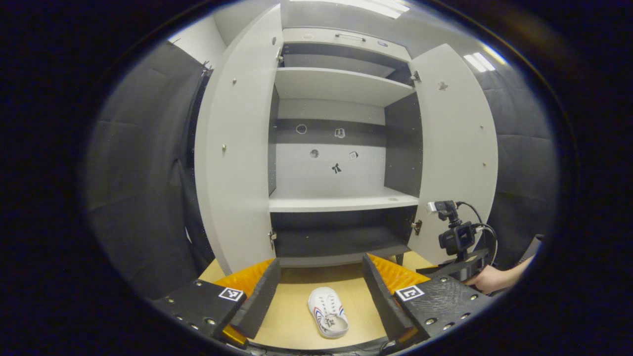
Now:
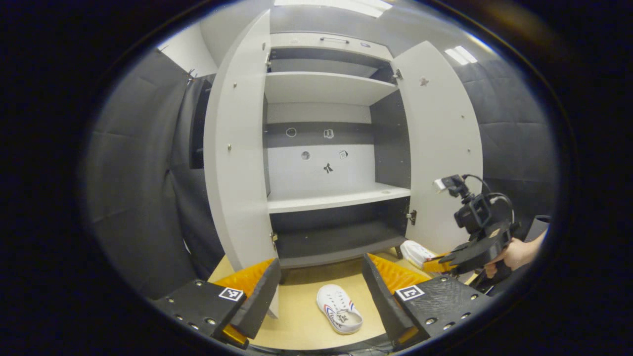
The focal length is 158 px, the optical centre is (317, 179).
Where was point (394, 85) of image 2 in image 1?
[411, 87]
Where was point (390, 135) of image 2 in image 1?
[403, 139]
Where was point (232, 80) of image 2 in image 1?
[230, 77]
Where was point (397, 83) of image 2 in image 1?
[414, 86]
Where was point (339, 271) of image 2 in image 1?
[337, 274]
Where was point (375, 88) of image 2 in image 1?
[391, 89]
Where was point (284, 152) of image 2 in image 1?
[292, 149]
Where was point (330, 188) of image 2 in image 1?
[337, 189]
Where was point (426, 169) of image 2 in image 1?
[437, 179]
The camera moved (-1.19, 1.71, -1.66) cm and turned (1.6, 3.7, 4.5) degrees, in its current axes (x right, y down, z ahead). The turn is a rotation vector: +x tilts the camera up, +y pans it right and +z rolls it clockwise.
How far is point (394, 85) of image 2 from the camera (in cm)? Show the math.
Same point in image 1: (411, 87)
Lens distortion: too large to triangulate
Depth ≈ 45.6 cm
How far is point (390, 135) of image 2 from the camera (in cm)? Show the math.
Same point in image 1: (403, 139)
Lens distortion: too large to triangulate
Depth ≈ 55.9 cm
